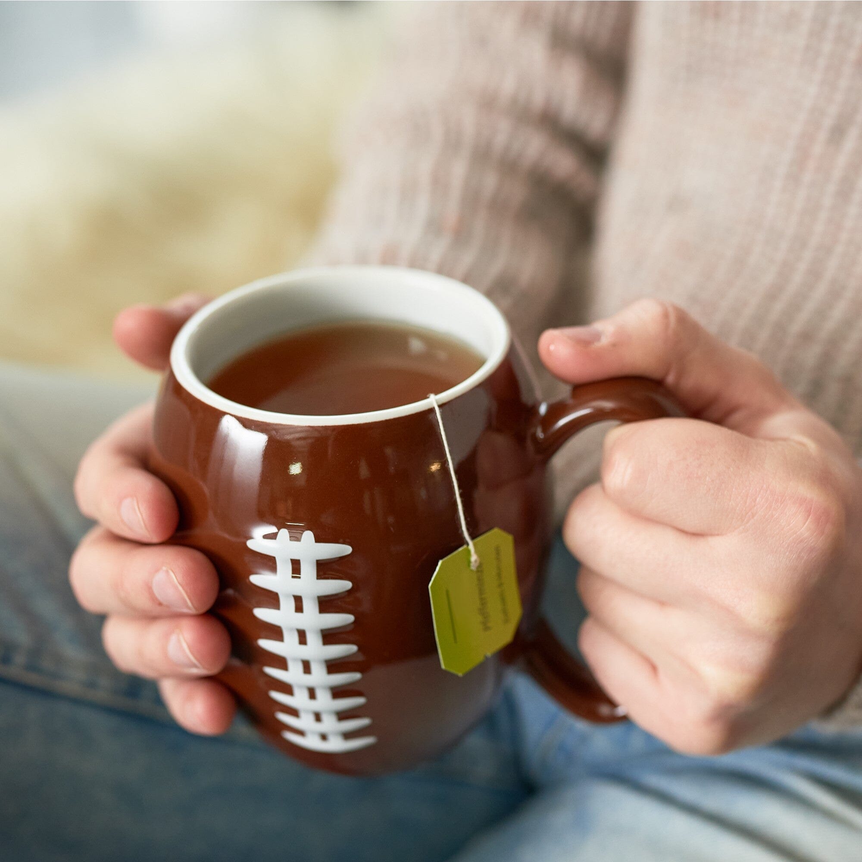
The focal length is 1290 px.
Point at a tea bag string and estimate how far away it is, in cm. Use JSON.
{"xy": [456, 487], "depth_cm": 30.3}
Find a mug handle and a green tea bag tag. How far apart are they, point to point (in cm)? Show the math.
Mug handle: at (544, 445), depth ≈ 32.6 cm
Green tea bag tag: at (475, 601), depth ≈ 31.6 cm
Offset across the image ≈ 4.2 cm
Depth offset = 32.6 - 31.6 = 1.0 cm
Total distance = sqrt(offset across the image^2 + depth offset^2) = sqrt(4.2^2 + 1.0^2) = 4.3 cm
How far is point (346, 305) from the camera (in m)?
0.363
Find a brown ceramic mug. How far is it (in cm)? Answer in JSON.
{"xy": [367, 516], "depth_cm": 29.7}
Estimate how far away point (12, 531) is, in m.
0.400
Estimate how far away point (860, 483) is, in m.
0.332
